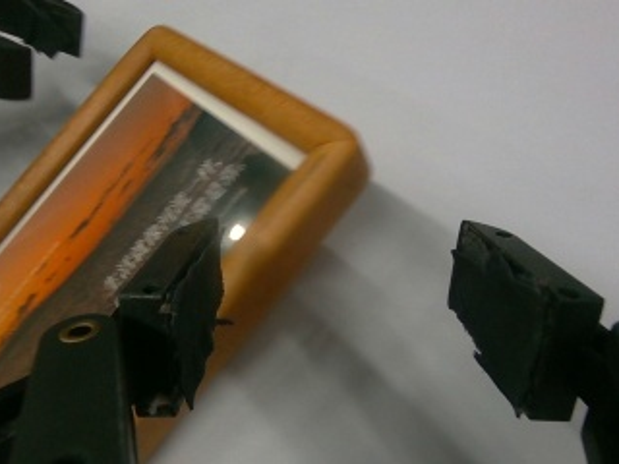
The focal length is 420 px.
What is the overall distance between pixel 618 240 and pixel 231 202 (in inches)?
5.42

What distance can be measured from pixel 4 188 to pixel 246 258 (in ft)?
0.65

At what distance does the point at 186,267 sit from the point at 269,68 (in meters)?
0.20

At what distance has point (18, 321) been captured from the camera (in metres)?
0.15

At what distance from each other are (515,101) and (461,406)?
140 millimetres

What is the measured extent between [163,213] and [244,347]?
2.29 inches

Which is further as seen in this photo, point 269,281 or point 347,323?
point 347,323

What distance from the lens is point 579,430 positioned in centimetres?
12.2

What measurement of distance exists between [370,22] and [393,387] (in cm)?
20.8

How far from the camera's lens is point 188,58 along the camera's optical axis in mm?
160

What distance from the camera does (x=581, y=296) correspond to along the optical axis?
65 mm

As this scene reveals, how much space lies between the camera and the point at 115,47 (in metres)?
0.29

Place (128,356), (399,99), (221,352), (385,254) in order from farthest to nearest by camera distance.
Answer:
(399,99) > (385,254) > (221,352) > (128,356)

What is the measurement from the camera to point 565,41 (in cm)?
21.1

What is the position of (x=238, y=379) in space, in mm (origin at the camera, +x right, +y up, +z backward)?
(-26, -53, -151)

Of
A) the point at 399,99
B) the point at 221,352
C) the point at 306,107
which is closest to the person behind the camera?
the point at 221,352

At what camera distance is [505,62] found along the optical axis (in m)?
0.21

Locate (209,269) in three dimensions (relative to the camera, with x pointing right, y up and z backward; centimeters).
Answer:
(-2.1, -0.8, -8.6)

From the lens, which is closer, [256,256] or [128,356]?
[128,356]

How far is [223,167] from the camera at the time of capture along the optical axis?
13.9 centimetres

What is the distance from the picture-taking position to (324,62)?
0.24 meters

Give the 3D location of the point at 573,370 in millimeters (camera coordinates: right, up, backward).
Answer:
(40, -21, -65)
